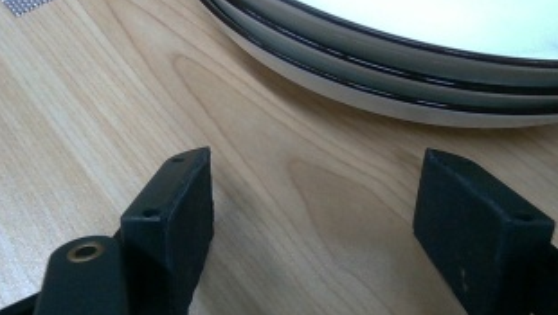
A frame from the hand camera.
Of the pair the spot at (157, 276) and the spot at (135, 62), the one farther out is the spot at (135, 62).
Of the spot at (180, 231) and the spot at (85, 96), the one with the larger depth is the spot at (85, 96).
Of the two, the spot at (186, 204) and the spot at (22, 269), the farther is the spot at (22, 269).
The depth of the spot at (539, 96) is 8.2 centimeters.
